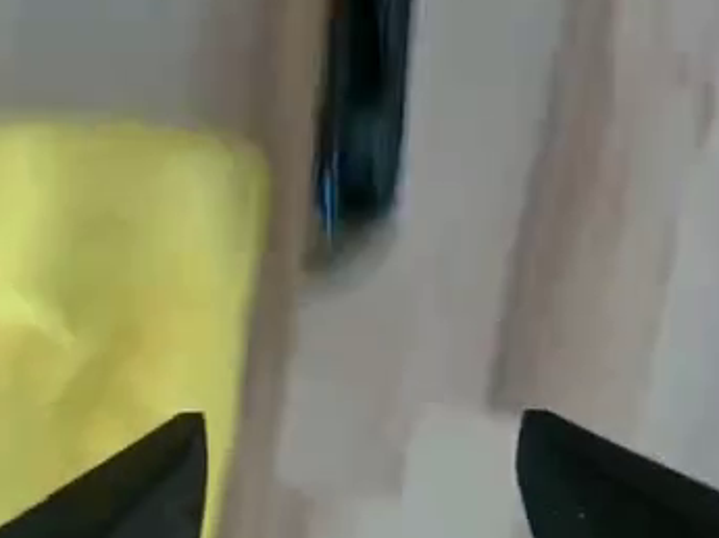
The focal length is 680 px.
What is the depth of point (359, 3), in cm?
19.8
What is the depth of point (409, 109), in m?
0.209
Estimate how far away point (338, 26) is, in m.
0.200
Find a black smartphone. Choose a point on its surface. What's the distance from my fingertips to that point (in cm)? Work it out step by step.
Where the fingertips would meet: pixel (374, 444), depth ≈ 10.9 cm
Black smartphone: pixel (365, 99), depth ≈ 20.1 cm
Forward = object depth - fingertip depth = 20.1 - 10.9 = 9.2 cm
Right of the fingertips ≈ 0.6 cm
Down from the fingertips ≈ -8.7 cm
Straight-line distance = √(forward² + right² + down²) = √(9.2² + 0.6² + (-8.7)²) = 12.7 cm
